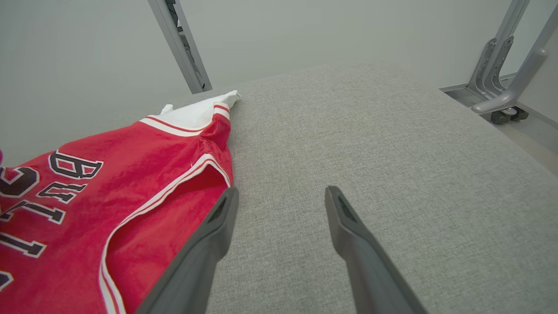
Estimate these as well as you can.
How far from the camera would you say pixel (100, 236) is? 0.19 metres.
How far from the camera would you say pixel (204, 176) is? 0.20 metres.
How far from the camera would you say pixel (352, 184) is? 0.20 metres.
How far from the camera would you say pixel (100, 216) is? 0.20 metres.
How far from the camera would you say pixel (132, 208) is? 0.20 metres.
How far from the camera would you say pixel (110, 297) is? 0.15 metres.
